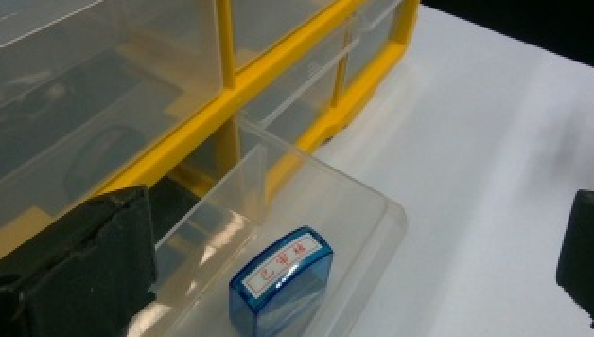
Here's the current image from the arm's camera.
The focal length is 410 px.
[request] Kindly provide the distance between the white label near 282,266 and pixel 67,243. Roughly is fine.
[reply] 12cm
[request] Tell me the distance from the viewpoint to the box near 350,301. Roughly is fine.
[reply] 15cm
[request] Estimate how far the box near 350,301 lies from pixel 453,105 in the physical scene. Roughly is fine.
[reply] 29cm
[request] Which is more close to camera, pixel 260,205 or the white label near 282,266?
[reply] the white label near 282,266
